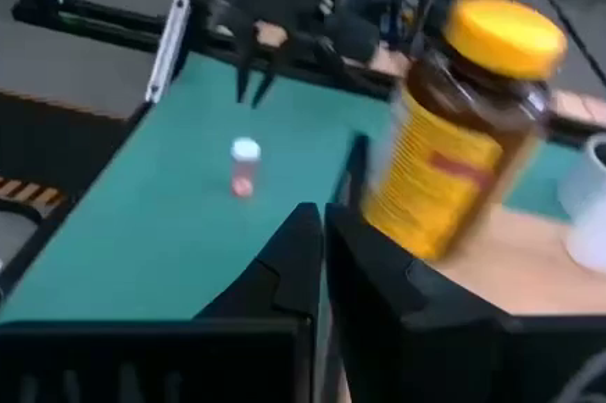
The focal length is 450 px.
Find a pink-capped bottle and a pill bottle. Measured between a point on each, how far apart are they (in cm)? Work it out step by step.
Pink-capped bottle: pixel (245, 147), depth ≈ 44.3 cm
Pill bottle: pixel (471, 99), depth ≈ 19.5 cm
Gap across the image ≈ 12.2 cm
Depth gap = 44.3 − 19.5 = 24.8 cm
Total distance = √(gap across the image² + depth gap²) = √(12.2² + 24.8²) = 27.6 cm
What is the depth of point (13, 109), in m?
1.66
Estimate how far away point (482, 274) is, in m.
0.26
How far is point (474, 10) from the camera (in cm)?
19.3
